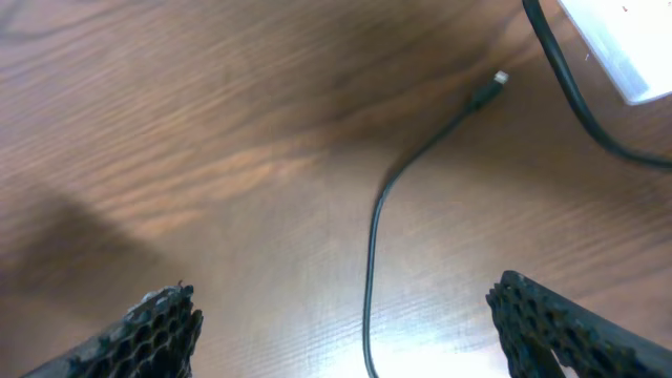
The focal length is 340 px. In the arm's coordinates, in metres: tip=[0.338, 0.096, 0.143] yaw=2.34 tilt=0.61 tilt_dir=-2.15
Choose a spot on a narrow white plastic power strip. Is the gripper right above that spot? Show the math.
Narrow white plastic power strip: pixel (624, 26)
Spot straight below the gripper: (366, 270)
Error right in the image ≈ 0.168 m
Error up in the image ≈ 0.155 m
Image right, in the arm's axes = (cos(yaw), sin(yaw)) = (cos(2.34), sin(2.34)) = (-0.696, 0.718)
Image up, in the arm's axes = (-sin(yaw), cos(yaw)) = (-0.718, -0.696)
Move = error right × image right + error up × image up = 0.168 × (-0.696, 0.718) + 0.155 × (-0.718, -0.696) = (-0.228, 0.013) m
Target = tip + move = (0.338, 0.096) + (-0.228, 0.013) = (0.110, 0.109) m
Distance to move = √((-0.228)² + 0.013²) = 0.228 m
Lined up (within 0.02 m)? 0.228 ≥ 0.02, so no
